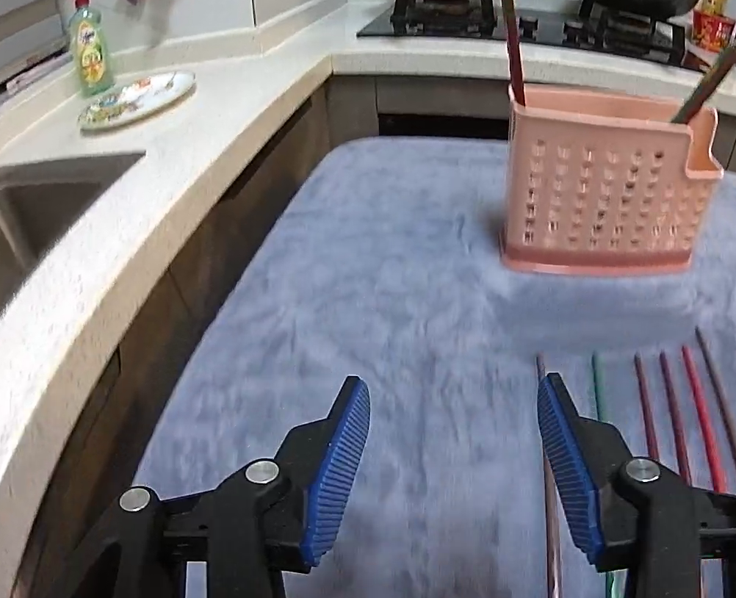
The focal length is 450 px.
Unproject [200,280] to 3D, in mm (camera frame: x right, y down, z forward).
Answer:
(-181, -17, 462)

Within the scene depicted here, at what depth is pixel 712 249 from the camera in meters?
0.358

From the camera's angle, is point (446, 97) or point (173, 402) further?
point (446, 97)

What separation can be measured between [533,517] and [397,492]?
81mm

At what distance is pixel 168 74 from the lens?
65.6 centimetres

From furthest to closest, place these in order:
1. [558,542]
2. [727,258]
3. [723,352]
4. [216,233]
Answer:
[216,233] → [727,258] → [723,352] → [558,542]

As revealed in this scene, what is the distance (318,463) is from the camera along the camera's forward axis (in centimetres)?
8.6

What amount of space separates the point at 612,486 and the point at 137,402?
1.299 feet

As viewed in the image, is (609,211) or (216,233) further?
(216,233)

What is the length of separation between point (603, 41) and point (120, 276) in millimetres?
933

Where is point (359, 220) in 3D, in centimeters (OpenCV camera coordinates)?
(-0.9, -7.8, 45.0)

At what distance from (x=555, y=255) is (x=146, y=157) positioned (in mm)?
448

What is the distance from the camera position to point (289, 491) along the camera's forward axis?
80 mm

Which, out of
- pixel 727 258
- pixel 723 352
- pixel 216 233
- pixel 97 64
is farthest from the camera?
pixel 97 64

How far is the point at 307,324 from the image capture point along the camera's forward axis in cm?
35.8

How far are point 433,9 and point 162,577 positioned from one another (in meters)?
1.053

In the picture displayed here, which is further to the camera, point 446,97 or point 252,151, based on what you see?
point 446,97

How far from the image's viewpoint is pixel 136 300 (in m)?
0.340

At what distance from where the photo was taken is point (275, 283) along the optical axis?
0.397m

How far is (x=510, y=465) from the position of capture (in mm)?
255

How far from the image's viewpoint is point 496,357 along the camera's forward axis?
0.313 m

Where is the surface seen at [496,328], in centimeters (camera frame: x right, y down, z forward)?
(9.7, 2.3, 33.3)

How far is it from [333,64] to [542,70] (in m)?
0.361
